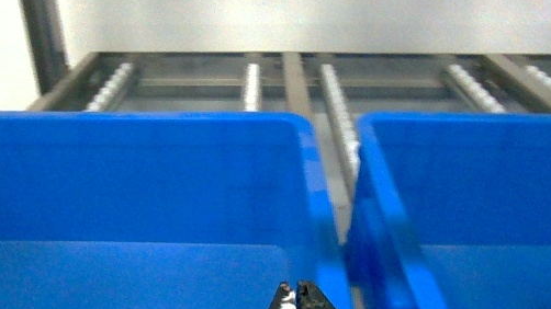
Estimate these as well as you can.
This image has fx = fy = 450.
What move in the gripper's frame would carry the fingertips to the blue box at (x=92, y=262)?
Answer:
0.178 meters left, 0.222 meters down, 0.296 meters forward
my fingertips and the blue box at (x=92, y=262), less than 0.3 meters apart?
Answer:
No
